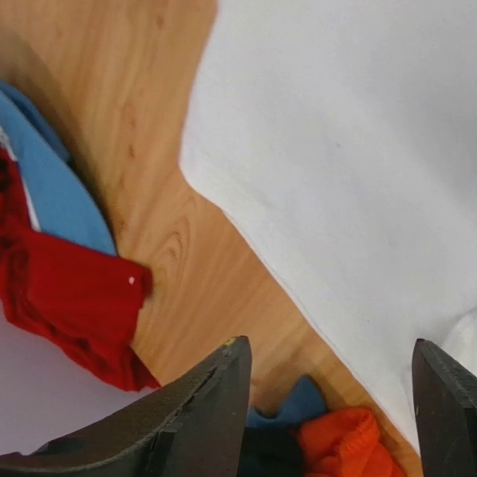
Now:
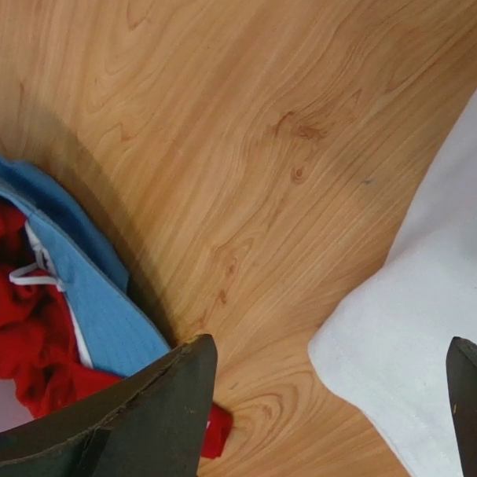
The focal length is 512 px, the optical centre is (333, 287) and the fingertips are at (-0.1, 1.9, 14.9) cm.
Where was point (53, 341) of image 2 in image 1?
[10, 210]
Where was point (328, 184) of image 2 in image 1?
[178, 19]
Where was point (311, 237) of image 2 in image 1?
[175, 70]
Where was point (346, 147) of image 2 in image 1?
out of view
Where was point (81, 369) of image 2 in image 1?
[31, 233]
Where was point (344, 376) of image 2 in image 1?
[202, 171]
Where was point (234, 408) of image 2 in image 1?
[151, 262]
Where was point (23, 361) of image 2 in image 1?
out of view
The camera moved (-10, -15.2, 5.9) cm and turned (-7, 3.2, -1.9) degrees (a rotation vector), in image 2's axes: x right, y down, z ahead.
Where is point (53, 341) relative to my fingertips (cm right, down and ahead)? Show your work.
Match in image 1: (10, 210)
Lens distortion: small
Corrected for the turn = (10, 210) rotated by (7, -3.2, 1.9) degrees = (-38, 128)
Shift in y = 128 - 341 = -213 px
Pixels from centre = 128 - 287 = -159 px
Depth = (focal length × move down - pixels from centre × move ahead) / shift = (512 × (-15.2) - (-159) × 5.9) / (-213) = (-7782.4 - (-938.1)) / (-213) = -6844.3 / (-213) = 32.1 cm
Right of the camera = (x - centre x) × depth / focal length = (53 - 333) × 32.1 / 512 = -17.6 cm
Down from the camera = (y - centre y) × depth / focal length = (341 - 287) × 32.1 / 512 = 3.4 cm
Offset = (right, down, depth) - fingertips = (-17.6, 3.4, 32.1) - (-0.1, 1.9, 14.9) = (-17.5, 1.5, 17.2) cm
Between the fingers? no
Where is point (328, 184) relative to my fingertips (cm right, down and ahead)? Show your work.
Match in image 1: (178, 19)
Lens distortion: small
Corrected for the turn = (178, 19) rotated by (7, -3.2, 1.9) degrees = (144, -79)
Shift in y = -79 - 184 = -263 px
Pixels from centre = -79 - 287 = -366 px
Depth = (focal length × move down - pixels from centre × move ahead) / shift = (512 × (-15.2) - (-366) × 5.9) / (-263) = (-7782.4 - (-2159.4)) / (-263) = -5623 / (-263) = 21.4 cm
Right of the camera = (x - centre x) × depth / focal length = (328 - 333) × 21.4 / 512 = -0.2 cm
Down from the camera = (y - centre y) × depth / focal length = (184 - 287) × 21.4 / 512 = -4.3 cm
Offset = (right, down, depth) - fingertips = (-0.2, -4.3, 21.4) - (-0.1, 1.9, 14.9) = (-0.1, -6.2, 6.5) cm
Between the fingers? no
